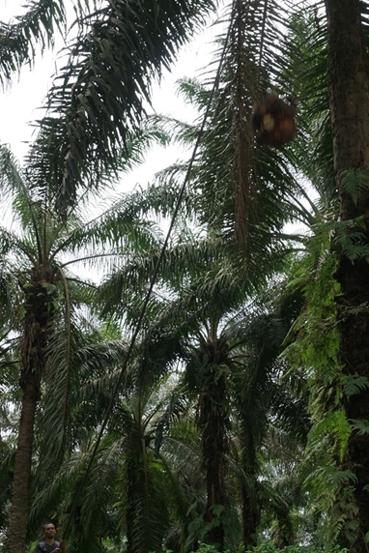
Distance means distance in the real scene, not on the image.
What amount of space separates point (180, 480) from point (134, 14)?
1987 cm

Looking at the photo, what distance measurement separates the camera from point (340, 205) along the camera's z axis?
5123 millimetres

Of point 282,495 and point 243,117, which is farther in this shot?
point 282,495

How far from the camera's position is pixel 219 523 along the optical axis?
17.3 m

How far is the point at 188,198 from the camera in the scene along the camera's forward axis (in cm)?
923

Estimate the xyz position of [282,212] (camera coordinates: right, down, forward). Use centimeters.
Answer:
(82, -54, 696)

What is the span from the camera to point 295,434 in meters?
19.2

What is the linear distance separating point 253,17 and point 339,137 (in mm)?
1352

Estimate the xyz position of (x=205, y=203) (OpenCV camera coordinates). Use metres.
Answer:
(0.18, -0.62, 7.10)

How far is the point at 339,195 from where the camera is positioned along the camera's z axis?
5182mm

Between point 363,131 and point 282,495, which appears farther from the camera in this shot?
point 282,495

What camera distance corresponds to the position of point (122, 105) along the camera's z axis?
5.55 metres

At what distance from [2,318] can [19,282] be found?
2.63ft

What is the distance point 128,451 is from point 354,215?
589 inches

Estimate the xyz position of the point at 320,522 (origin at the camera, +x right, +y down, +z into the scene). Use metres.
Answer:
(0.85, 1.54, 5.21)

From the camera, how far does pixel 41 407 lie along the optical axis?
2050 cm

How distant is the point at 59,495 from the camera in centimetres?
1965

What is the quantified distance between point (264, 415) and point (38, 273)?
18.3 ft

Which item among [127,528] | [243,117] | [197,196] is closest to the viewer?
[243,117]

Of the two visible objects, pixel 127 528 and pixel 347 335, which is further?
pixel 127 528

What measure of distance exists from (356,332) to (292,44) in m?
2.56

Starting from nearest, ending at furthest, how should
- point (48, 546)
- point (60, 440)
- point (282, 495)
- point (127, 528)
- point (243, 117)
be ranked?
point (243, 117), point (48, 546), point (60, 440), point (127, 528), point (282, 495)

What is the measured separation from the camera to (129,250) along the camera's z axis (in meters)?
16.5
